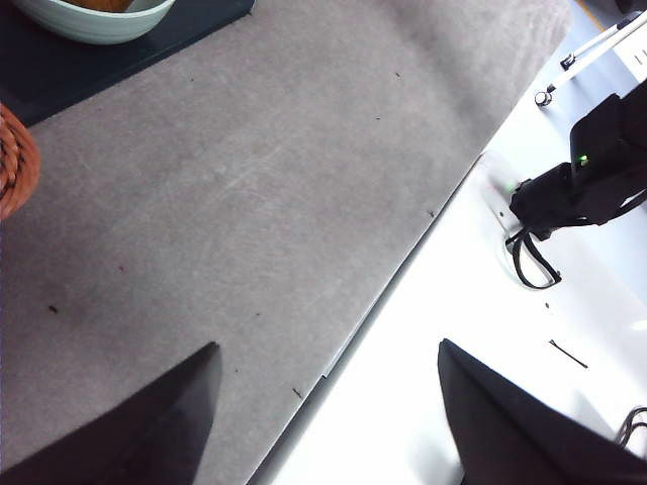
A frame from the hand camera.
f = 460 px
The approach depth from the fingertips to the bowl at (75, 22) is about 7.9 in.
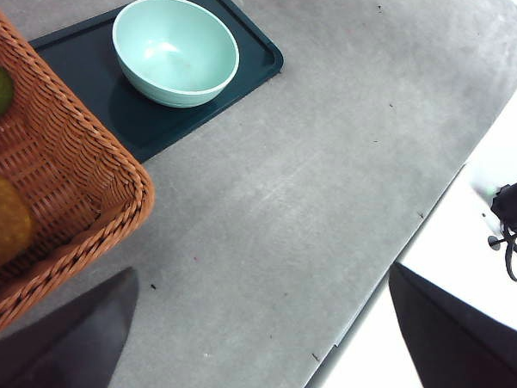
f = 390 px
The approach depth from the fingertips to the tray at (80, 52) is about 12.7 in.
